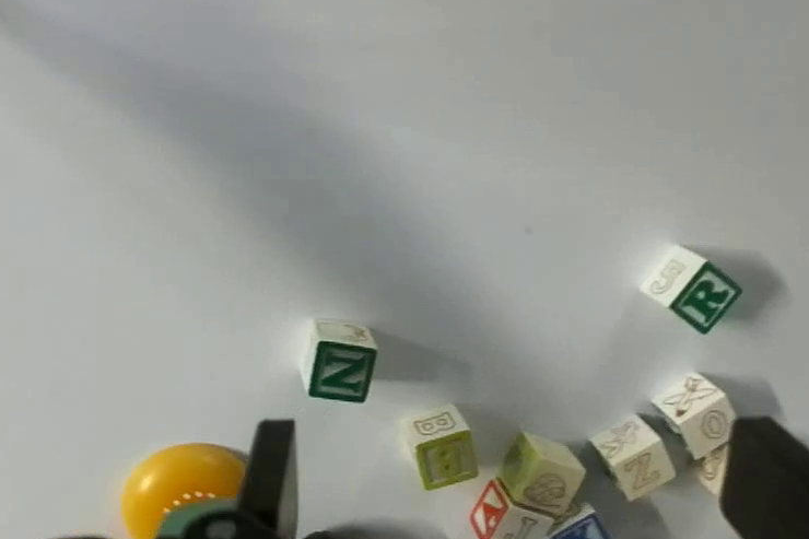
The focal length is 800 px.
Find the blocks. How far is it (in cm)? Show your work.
Location: (546, 470)
Edge pixels: (504, 459), (578, 492)
Span in pixels = sqrt((578 - 504)^2 + (492 - 459)^2) = 81 px
Physical span ≈ 4.3 cm
Distance = focal length * physical span / span in pixels = 800 * 4.3 / 81 = 42.5 cm
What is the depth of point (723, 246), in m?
0.424
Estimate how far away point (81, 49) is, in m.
0.334
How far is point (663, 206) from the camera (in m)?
0.409
